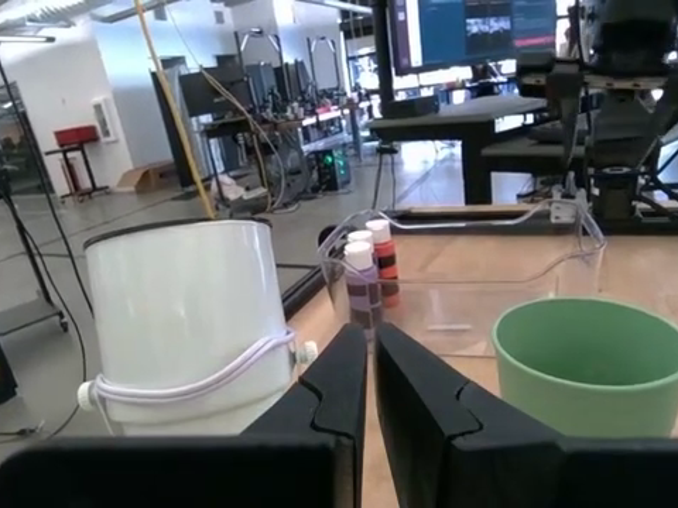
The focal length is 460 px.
sensor-to-spot at [514, 328] distance: 26.0 centimetres.
camera-to-spot at [199, 408] distance: 21.4 centimetres.
camera range to the spot at [579, 236]: 66.7 centimetres.
closer one (the spot at [17, 43], the spot at [640, 213]): The spot at [640, 213].
the spot at [290, 89] z-depth: 479.2 centimetres.
camera depth of the spot at [84, 157]: 545.0 centimetres.
